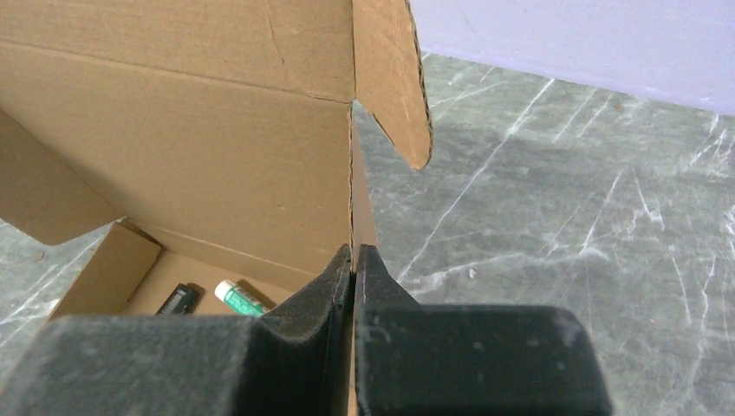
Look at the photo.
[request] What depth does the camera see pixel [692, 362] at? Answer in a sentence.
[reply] It's 28.3 cm away.
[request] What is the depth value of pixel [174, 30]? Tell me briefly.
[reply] Roughly 14.6 cm from the viewpoint.
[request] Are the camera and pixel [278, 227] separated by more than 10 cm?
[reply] Yes
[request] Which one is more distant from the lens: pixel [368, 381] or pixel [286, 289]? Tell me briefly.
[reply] Pixel [286, 289], I'd say.
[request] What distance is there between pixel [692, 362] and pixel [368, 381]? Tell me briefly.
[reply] approx 36.6 cm
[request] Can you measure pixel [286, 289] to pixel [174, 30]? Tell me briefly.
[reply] roughly 25.2 cm
